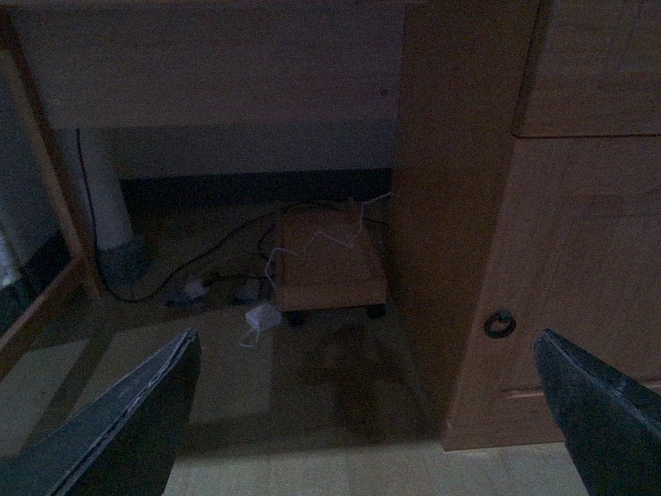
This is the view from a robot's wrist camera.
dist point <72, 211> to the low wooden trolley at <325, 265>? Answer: 59 cm.
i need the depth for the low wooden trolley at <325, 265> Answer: 104 cm.
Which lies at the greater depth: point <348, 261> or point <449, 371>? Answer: Point <348, 261>.
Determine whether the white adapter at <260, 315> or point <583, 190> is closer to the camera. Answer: Point <583, 190>.
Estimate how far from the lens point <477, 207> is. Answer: 49 cm.
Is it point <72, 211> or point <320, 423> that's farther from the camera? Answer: Point <72, 211>.
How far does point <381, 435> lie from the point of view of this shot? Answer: 69 cm.
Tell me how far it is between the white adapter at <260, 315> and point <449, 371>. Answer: 45 cm.
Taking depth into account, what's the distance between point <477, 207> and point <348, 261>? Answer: 58 cm.
